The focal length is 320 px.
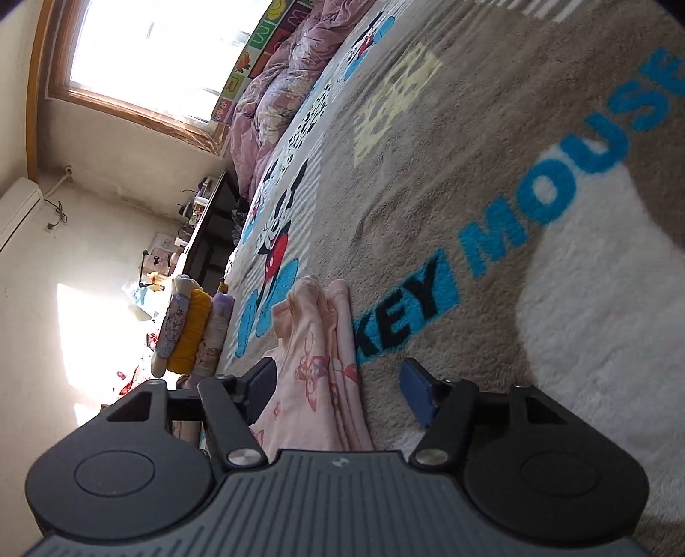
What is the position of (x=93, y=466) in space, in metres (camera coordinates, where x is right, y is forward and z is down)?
(-0.048, 0.041, 0.035)

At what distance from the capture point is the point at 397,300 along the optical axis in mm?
176

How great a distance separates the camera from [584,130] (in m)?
0.092

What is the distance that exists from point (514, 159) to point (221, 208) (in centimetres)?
229.3

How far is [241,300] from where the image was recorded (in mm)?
610

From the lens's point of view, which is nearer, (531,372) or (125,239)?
(531,372)

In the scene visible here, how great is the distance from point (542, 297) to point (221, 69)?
6.715 ft

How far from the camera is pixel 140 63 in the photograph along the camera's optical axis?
1342mm

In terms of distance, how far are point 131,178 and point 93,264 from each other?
71.5 cm

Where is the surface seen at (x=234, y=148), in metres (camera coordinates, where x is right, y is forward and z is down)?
(-0.578, 1.600, -0.786)

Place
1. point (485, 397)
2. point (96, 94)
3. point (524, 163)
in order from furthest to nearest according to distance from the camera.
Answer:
point (96, 94) → point (524, 163) → point (485, 397)

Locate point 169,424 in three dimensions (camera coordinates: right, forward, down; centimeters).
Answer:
(-4.1, 6.4, 3.3)

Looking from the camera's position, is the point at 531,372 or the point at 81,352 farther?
the point at 81,352

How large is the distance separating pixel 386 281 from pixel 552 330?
112mm

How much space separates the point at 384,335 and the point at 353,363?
2.3cm

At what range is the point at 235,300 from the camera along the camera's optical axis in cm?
69.1

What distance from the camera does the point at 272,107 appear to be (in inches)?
50.79

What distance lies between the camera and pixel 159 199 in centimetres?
212.6

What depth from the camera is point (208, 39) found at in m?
1.310

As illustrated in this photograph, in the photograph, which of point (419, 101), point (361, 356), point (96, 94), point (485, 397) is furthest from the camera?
point (96, 94)

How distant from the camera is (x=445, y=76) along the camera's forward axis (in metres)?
0.212

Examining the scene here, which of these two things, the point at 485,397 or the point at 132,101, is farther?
the point at 132,101

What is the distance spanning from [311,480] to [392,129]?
289mm
